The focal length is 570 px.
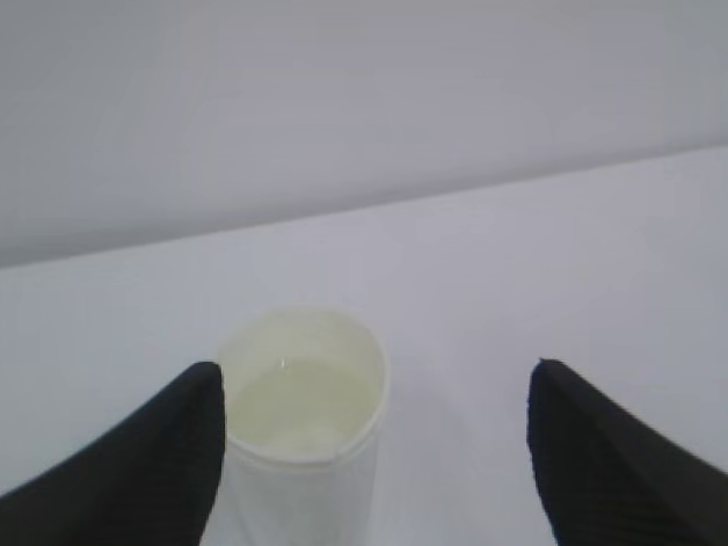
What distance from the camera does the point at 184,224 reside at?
0.461m

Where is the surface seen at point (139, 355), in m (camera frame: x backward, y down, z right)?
(-0.348, 0.049, -0.135)

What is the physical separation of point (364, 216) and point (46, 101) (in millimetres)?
248

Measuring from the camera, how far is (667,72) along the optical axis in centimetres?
51.8

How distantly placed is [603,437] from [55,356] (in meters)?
0.343

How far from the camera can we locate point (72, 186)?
0.413 m

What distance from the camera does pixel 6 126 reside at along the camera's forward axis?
14.74 inches

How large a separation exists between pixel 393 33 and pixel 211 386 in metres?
0.371

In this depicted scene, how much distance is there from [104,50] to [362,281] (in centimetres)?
22.6

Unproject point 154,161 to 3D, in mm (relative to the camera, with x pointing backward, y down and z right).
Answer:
(-421, -82, -154)

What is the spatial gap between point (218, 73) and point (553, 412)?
363mm

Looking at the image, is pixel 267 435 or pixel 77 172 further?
pixel 77 172

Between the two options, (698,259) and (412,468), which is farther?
(698,259)

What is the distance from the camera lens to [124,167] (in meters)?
0.416

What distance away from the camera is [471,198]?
0.520 metres

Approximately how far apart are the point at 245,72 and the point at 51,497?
37.4 cm

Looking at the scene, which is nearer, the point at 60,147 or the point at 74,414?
the point at 74,414

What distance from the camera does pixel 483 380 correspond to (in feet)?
1.079

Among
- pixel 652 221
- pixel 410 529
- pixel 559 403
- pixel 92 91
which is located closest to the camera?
pixel 559 403

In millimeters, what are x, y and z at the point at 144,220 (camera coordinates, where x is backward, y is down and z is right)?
(-448, -41, -172)

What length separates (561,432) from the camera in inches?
3.81

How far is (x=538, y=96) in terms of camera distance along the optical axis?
0.493 meters

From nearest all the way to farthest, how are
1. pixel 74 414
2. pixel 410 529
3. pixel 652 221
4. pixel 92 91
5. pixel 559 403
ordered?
1. pixel 559 403
2. pixel 410 529
3. pixel 74 414
4. pixel 92 91
5. pixel 652 221
